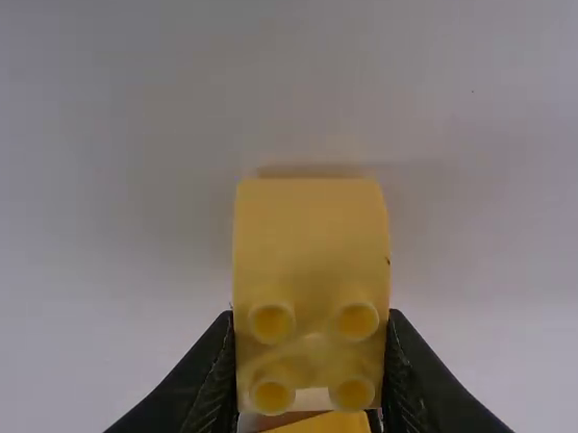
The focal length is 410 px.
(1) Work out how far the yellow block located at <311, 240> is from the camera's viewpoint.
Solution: about 0.082 metres
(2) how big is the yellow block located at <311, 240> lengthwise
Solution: about 0.050 metres
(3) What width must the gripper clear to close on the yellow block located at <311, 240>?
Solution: about 0.031 metres
